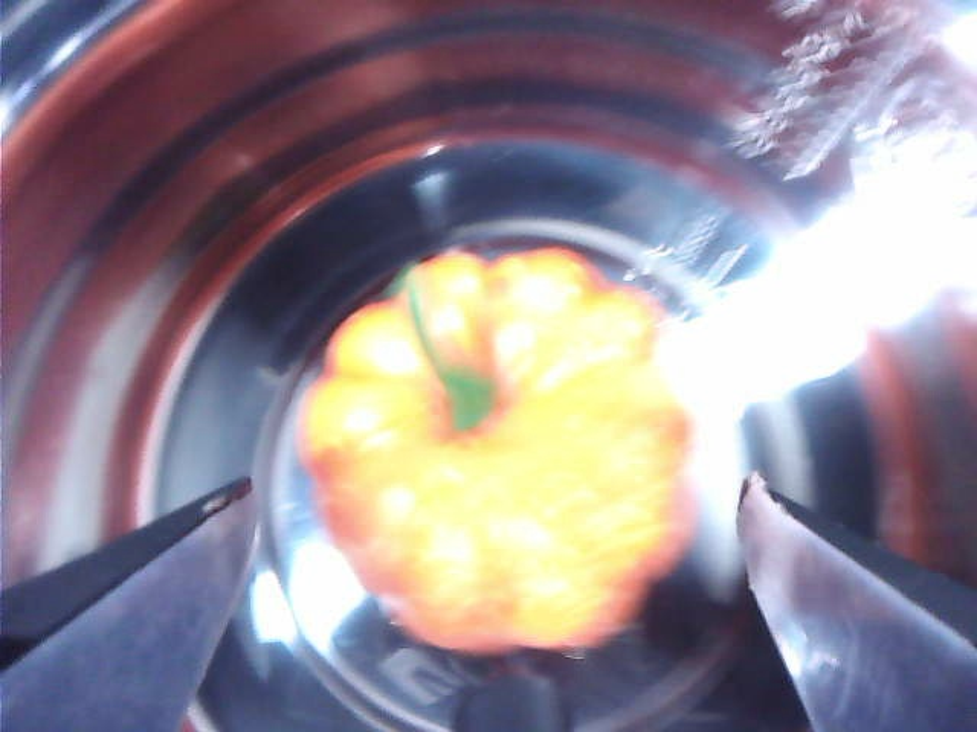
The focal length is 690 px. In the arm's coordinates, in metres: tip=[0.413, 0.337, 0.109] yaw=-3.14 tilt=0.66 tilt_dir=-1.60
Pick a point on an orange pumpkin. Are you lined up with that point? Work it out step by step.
Orange pumpkin: at (496, 449)
Where the gripper would land if lowered straight down: (500, 496)
Gap right in the image ≈ -0.001 m
Gap up in the image ≈ 0.007 m
Image right, in the arm's axes = (cos(yaw), sin(yaw)) = (cos(-3.14), sin(-3.14)) = (-1.000, -0.002)
Image up, in the arm's axes = (-sin(yaw), cos(yaw)) = (0.002, -1.000)
Move = gap right × image right + gap up × image up = -0.001 × (-1.000, -0.002) + 0.007 × (0.002, -1.000) = (0.001, -0.007) m
Target = tip + move = (0.413, 0.337) + (0.001, -0.007) = (0.414, 0.330) m
Distance to move = √(0.001² + (-0.007)²) = 0.007 m
Lined up (within 0.02 m)? 0.007 < 0.02, so yes
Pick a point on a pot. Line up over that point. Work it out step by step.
Pot: at (138, 304)
Where the gripper would land if lowered straight down: (500, 496)
Gap right in the image ≈ -0.086 m
Gap up in the image ≈ 0.046 m
Image right, in the arm's axes = (cos(yaw), sin(yaw)) = (cos(-3.14), sin(-3.14)) = (-1.000, -0.002)
Image up, in the arm's axes = (-sin(yaw), cos(yaw)) = (0.002, -1.000)
Move = gap right × image right + gap up × image up = -0.086 × (-1.000, -0.002) + 0.046 × (0.002, -1.000) = (0.086, -0.046) m
Target = tip + move = (0.413, 0.337) + (0.086, -0.046) = (0.499, 0.291) m
Distance to move = √(0.086² + (-0.046)²) = 0.098 m
Lined up before moving (within 0.02 m)? 0.098 ≥ 0.02, so no
